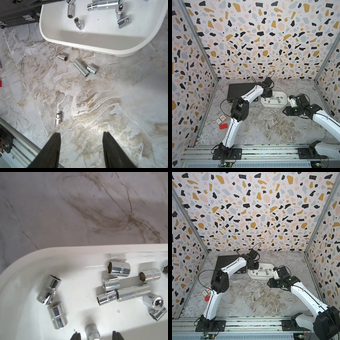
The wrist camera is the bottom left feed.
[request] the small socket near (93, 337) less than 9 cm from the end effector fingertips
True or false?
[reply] true
